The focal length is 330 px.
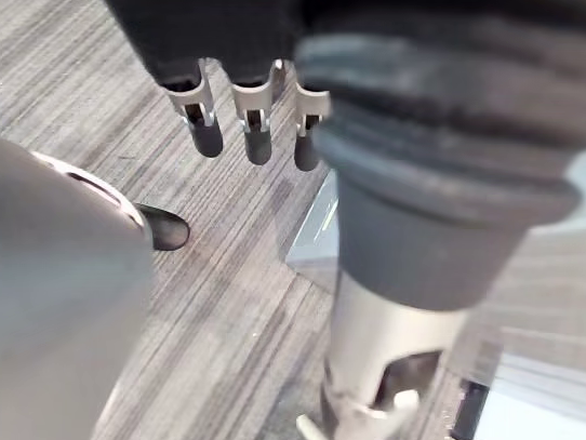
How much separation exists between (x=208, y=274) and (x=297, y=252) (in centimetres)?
16.2

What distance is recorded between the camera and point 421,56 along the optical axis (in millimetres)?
45

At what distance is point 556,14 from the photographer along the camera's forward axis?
0.058m

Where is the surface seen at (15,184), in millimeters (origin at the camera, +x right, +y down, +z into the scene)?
(-116, -15, 135)

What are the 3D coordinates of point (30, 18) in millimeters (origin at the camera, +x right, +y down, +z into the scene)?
(-428, -328, 526)

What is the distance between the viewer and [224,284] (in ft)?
1.903

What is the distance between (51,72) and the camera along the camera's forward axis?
527 millimetres

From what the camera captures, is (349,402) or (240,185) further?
(240,185)

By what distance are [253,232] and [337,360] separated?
1.787ft

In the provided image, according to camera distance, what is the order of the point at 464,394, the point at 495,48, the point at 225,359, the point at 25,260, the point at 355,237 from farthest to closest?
the point at 464,394
the point at 225,359
the point at 25,260
the point at 355,237
the point at 495,48

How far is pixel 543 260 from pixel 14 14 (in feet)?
2.514

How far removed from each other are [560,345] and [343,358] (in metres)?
0.305

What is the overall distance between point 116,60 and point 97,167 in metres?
0.194

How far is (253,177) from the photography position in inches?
24.78

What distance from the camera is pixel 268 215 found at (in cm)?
63.0

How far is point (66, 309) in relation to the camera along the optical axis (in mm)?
141

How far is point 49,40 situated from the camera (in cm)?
53.2

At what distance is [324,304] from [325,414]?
1.893ft

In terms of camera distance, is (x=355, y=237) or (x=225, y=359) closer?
(x=355, y=237)

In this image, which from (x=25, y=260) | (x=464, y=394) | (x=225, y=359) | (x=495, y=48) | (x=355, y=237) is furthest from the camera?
(x=464, y=394)

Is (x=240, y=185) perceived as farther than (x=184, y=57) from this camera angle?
Yes

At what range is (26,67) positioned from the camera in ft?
1.690

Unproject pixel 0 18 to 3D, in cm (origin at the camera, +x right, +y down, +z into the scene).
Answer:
(-46.6, -32.0, 51.0)
